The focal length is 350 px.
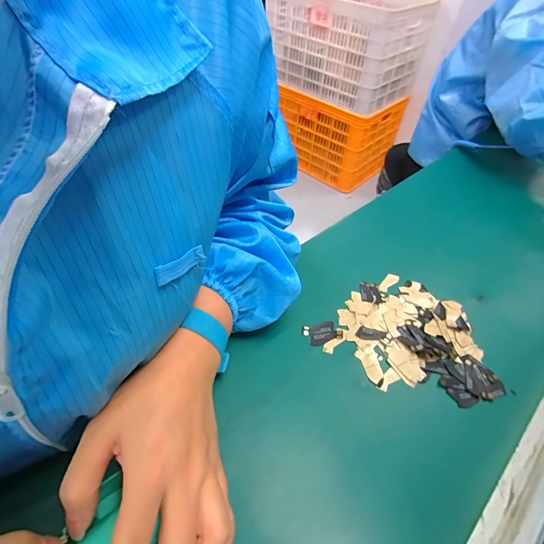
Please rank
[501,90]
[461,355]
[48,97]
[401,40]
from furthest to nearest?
[401,40] → [501,90] → [461,355] → [48,97]

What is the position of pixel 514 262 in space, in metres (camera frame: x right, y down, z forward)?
(0.393, -0.016, 0.559)

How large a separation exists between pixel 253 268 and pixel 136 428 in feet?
0.51

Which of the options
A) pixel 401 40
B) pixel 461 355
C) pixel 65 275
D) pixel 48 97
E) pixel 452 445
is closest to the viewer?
pixel 48 97

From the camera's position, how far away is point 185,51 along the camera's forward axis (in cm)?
18.6

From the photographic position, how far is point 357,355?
35.1cm

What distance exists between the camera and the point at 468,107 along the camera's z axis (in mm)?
754

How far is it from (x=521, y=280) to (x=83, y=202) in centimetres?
61.3

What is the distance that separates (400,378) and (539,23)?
65.9 centimetres

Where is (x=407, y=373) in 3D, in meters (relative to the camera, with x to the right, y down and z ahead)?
(0.133, 0.099, 0.340)

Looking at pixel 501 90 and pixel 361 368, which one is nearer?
pixel 361 368

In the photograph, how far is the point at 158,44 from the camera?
0.583 ft

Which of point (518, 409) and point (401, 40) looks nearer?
point (518, 409)

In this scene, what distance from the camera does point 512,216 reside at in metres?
0.58

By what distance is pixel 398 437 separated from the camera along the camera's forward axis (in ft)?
0.99

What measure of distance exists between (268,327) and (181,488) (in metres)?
0.18

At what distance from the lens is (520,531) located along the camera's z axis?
0.852 ft

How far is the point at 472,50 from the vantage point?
724 mm

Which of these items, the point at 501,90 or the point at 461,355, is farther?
the point at 501,90

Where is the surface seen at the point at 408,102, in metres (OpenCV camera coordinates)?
(0.713, -0.886, 1.805)

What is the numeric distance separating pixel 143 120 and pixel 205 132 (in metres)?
0.04

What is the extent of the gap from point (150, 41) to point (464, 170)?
2.218 ft

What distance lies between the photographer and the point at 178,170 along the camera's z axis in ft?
0.69
